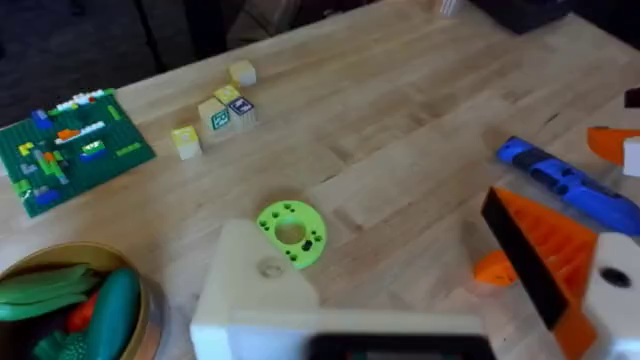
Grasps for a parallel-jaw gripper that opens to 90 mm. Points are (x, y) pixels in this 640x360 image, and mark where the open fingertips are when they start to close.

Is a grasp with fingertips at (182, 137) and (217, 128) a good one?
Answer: No

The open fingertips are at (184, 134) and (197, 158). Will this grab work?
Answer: Yes

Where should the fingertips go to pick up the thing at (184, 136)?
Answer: [[170, 152], [205, 141]]

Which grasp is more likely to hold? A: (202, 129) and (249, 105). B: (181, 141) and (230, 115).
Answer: A

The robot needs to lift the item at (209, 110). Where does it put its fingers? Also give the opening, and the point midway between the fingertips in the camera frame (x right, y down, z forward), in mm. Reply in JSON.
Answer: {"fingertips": [[198, 120], [257, 112]], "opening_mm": 90, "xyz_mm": [-138, -105, 567]}

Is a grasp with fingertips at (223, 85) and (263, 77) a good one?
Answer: Yes

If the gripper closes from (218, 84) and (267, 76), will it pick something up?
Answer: Yes

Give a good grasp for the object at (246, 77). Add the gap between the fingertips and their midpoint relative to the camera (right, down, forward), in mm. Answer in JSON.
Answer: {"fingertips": [[223, 82], [258, 71]], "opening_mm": 65, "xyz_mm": [-129, -182, 620]}

